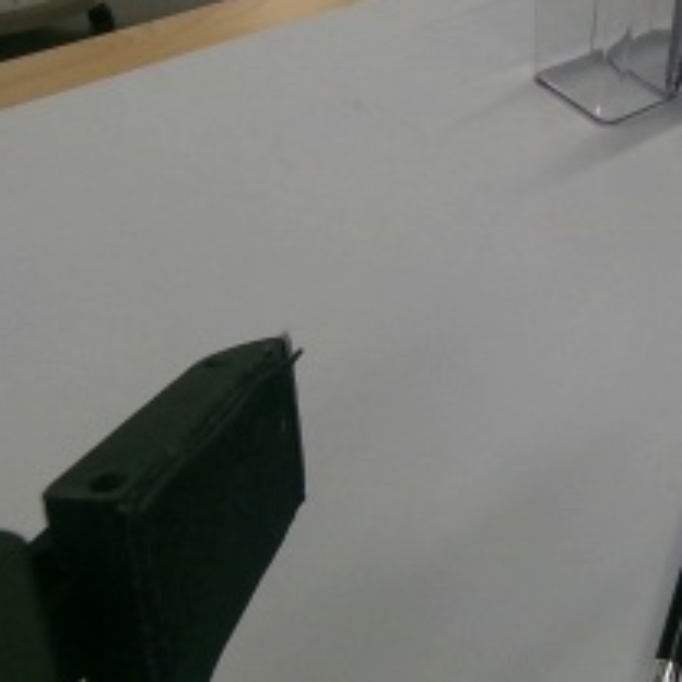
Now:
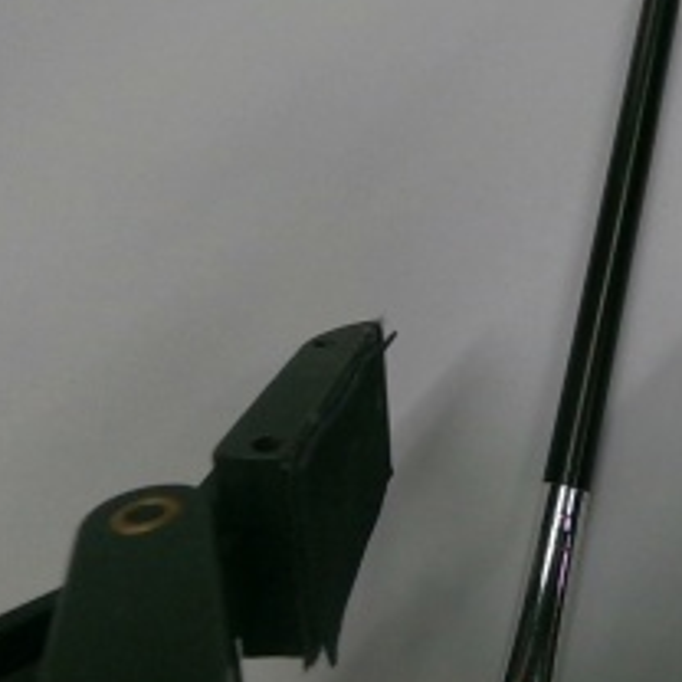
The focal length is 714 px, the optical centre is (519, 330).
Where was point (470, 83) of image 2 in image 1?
[623, 402]
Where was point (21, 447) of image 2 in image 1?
[311, 571]
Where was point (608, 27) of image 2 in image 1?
out of view
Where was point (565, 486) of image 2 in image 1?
[672, 662]
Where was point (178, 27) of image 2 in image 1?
[444, 331]
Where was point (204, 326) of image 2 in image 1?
[442, 518]
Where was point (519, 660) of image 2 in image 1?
out of view
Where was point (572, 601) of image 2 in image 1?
out of view
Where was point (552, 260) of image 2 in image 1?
[667, 521]
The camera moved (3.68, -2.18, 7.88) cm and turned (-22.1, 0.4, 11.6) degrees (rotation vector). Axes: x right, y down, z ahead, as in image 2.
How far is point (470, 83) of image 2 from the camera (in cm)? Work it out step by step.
In image 1: (623, 402)
Lens distortion: small
Without the rotation = (623, 402) rotated by (22.1, -0.4, -11.6) degrees = (606, 99)
Shift in x = 606 − 470 = 136 px
Pixels from centre = 606 − 519 = 87 px
Depth = (focal length × move right − pixels from centre × move ahead) / shift = (714 × 3.68 − 87 × 7.88) / 136 = (2627.52 − 685.56) / 136 = 1941.96 / 136 = 14.3 cm
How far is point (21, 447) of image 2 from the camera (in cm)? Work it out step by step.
In image 1: (311, 571)
Lens distortion: small
Without the rotation = (311, 571) rotated by (22.1, -0.4, -11.6) degrees = (341, 324)
Shift in x = 341 − 21 = 320 px
Pixels from centre = 341 − 519 = -178 px
Depth = (focal length × move right − pixels from centre × move ahead) / shift = (714 × 3.68 − (-178) × 7.88) / 320 = (2627.52 − (-1402.64)) / 320 = 4030.16 / 320 = 12.6 cm
